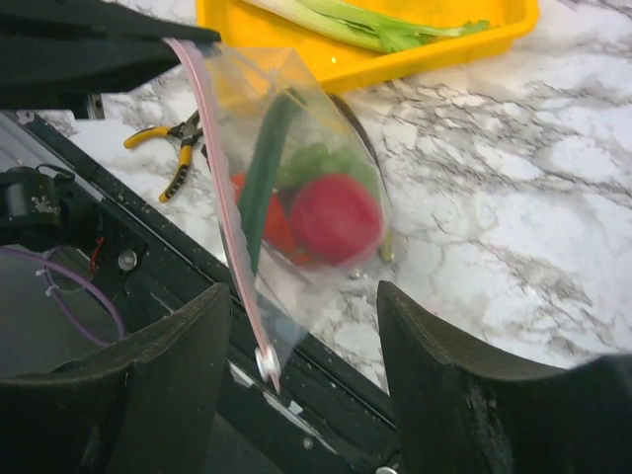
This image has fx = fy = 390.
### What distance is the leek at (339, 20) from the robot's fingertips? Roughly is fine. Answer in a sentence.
Measured at the fingertips, my distance to the leek at (339, 20) is 429 mm.

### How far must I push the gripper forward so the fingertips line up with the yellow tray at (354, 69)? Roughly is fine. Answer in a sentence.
The approach-axis offset between the TCP and the yellow tray is 329 mm.

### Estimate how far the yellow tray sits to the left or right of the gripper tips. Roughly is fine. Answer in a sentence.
The side offset from the fingertips to the yellow tray works out to 47 mm right.

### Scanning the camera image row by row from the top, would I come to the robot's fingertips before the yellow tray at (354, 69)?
No.

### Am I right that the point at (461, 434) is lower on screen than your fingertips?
Yes.

